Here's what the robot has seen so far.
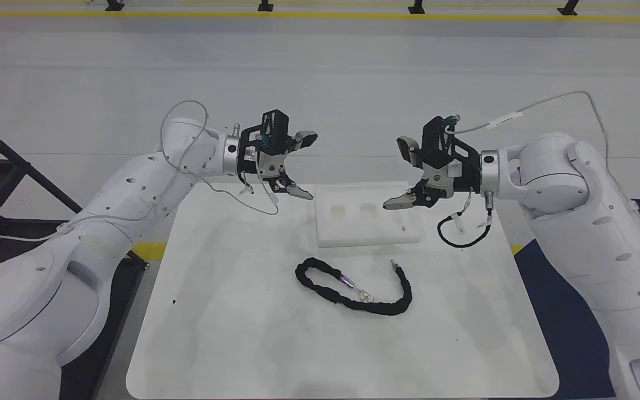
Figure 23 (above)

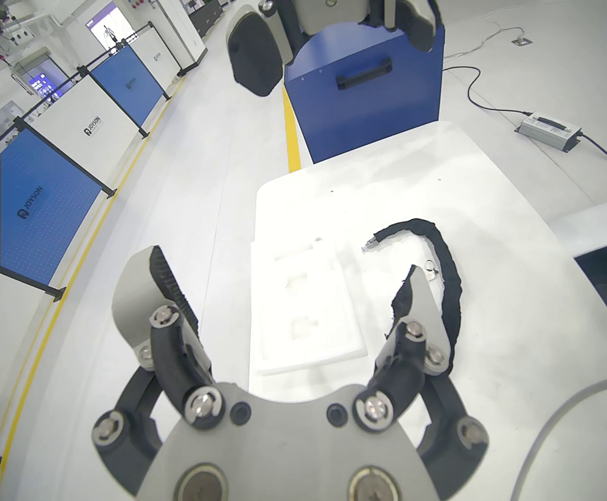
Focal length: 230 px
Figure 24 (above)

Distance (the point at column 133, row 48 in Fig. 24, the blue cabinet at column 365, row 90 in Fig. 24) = 5.45 meters.
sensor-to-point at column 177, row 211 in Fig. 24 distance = 2.06 meters.
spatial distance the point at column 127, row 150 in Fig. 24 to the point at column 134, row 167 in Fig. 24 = 0.56 meters.
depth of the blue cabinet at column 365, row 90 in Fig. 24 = 0.60 meters.
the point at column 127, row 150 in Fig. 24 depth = 3.43 meters.
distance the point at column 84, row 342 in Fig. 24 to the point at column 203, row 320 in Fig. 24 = 1.11 meters.
